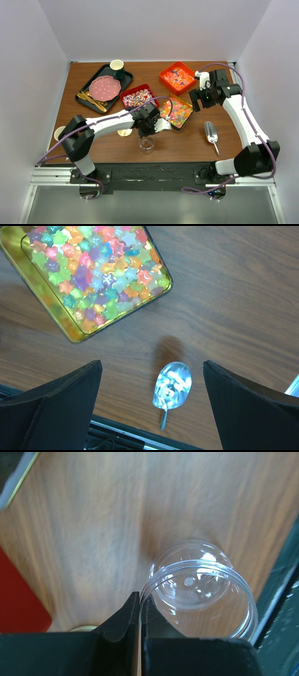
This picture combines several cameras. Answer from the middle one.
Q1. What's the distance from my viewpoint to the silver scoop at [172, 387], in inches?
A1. 11.4 in

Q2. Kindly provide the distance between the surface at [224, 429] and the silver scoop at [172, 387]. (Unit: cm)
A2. 18.6 cm

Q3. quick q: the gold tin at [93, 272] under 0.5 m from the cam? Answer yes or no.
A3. Yes

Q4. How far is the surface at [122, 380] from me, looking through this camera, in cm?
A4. 35.0 cm

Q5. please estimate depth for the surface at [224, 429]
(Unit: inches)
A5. 4.1 in

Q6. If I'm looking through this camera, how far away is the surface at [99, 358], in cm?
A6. 33.4 cm

